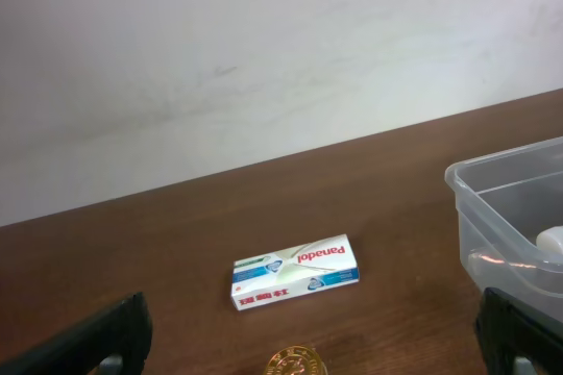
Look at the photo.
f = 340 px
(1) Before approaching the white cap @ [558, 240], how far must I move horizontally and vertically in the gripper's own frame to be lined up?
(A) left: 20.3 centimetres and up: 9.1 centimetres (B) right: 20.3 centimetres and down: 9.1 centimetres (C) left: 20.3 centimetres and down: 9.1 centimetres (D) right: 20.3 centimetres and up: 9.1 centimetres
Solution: B
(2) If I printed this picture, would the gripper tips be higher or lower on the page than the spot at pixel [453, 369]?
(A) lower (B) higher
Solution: B
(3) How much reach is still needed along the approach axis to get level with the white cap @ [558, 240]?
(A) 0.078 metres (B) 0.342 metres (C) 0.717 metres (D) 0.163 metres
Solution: D
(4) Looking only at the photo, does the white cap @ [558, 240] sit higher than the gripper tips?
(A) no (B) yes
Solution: B
